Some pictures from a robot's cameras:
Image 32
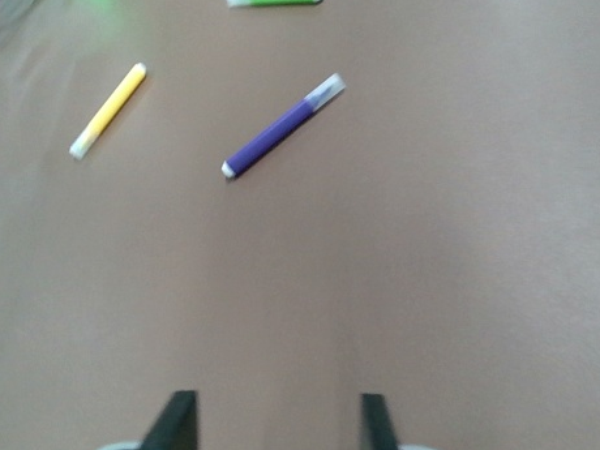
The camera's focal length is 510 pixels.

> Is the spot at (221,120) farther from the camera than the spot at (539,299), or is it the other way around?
The spot at (221,120)
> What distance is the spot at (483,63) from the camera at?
40.2 cm
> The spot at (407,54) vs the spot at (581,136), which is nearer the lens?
The spot at (581,136)
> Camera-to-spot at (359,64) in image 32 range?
46.2 cm
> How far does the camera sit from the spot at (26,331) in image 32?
47.4 cm
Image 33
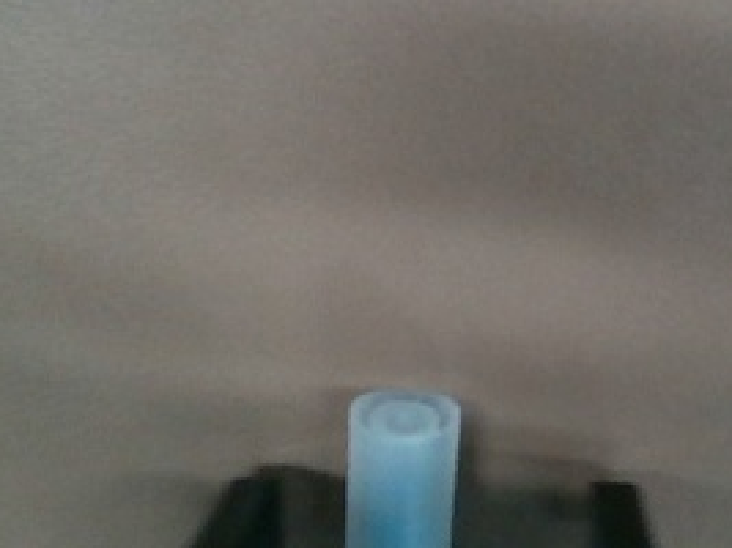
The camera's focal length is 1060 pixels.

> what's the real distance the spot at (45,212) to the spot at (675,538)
10.4 cm
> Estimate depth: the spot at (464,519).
16.5 cm
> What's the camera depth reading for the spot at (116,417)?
16.5 cm
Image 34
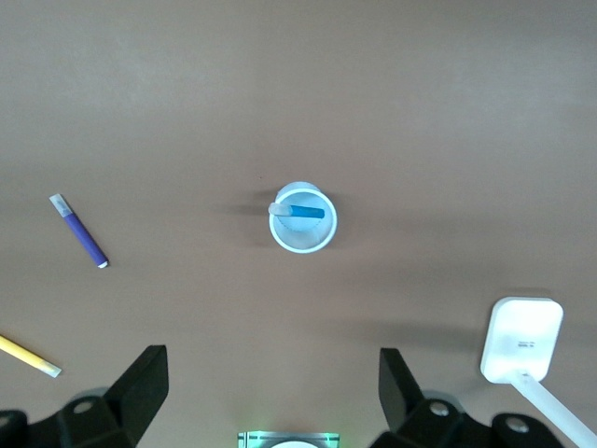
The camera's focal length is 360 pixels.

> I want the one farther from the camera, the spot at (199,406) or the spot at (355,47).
The spot at (199,406)
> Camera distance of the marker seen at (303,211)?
56.5 cm
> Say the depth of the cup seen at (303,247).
51.2 cm
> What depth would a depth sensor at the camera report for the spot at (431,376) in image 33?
15.7 cm
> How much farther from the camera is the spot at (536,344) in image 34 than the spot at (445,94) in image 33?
50.4 cm
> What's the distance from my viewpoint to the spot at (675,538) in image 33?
16.2 cm
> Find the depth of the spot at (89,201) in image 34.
56.4 cm
